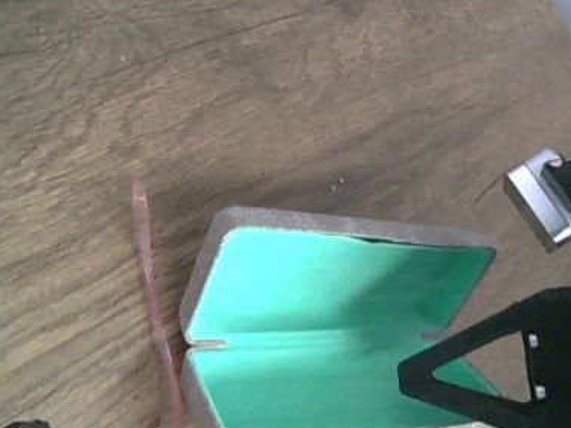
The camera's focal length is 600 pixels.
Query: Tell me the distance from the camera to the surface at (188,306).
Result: ~26.0 centimeters
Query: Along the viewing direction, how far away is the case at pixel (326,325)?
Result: ~30.3 centimeters
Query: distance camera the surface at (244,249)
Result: ~24.7 centimeters
